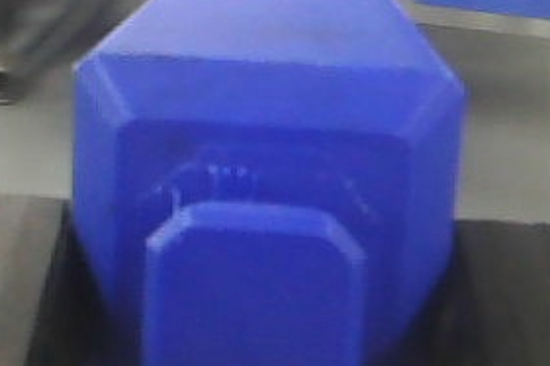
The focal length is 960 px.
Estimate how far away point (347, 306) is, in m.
0.094
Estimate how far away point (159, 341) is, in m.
0.098
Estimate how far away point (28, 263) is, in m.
0.100
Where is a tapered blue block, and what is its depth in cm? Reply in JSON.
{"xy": [269, 151], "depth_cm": 10.0}
